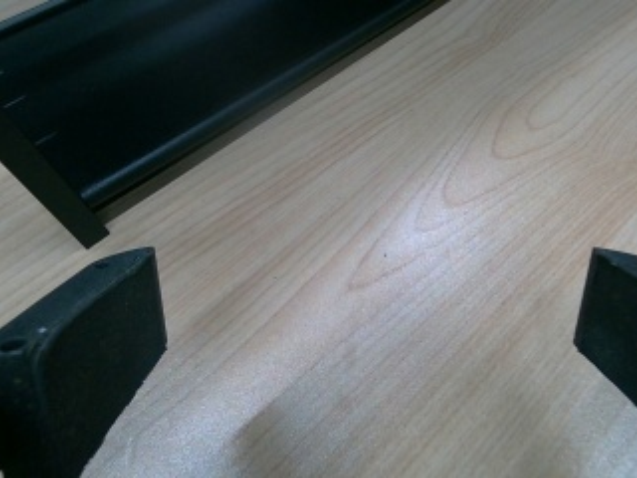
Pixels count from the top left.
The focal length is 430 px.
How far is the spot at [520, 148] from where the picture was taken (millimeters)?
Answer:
About 167 mm.
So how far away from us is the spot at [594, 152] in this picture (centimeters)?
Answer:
The camera is 16.0 cm from the spot at [594, 152].
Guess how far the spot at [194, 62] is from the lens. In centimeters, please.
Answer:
23.0 cm from the camera.
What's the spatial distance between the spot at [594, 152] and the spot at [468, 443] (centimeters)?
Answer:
The distance is about 12.0 cm.
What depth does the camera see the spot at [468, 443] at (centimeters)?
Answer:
It's roughly 10.5 cm from the lens.
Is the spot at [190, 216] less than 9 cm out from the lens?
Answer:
no
